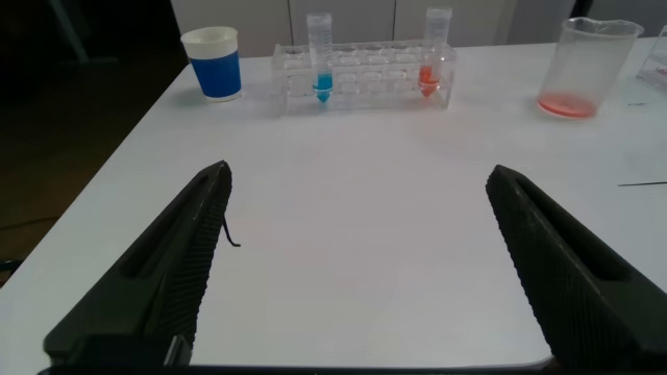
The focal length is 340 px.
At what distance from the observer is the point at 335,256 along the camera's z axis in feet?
0.92

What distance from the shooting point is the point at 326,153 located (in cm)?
39.5

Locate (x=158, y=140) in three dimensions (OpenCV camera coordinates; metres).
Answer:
(-0.217, -0.060, 0.433)

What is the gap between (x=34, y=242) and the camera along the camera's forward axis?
1.34 m

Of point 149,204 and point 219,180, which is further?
point 149,204

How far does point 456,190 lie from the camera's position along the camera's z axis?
1.104ft

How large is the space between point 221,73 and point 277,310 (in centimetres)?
36.4

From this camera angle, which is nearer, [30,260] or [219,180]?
[219,180]

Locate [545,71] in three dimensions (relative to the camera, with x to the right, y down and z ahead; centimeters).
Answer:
(36.0, -19.0, 55.0)

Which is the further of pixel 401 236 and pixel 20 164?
pixel 20 164

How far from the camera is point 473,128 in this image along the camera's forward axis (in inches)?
16.76

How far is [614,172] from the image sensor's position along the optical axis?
0.35 meters

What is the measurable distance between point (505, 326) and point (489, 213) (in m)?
0.11

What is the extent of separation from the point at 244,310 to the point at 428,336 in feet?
0.43

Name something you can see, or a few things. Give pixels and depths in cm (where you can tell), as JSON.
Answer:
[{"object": "blue-banded white cup", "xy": [214, 63], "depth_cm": 46.7}, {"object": "beaker", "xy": [594, 63]}]

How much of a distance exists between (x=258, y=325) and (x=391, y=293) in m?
0.10

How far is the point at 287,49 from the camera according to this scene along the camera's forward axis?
1.567 ft

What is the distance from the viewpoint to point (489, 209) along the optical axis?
313 mm
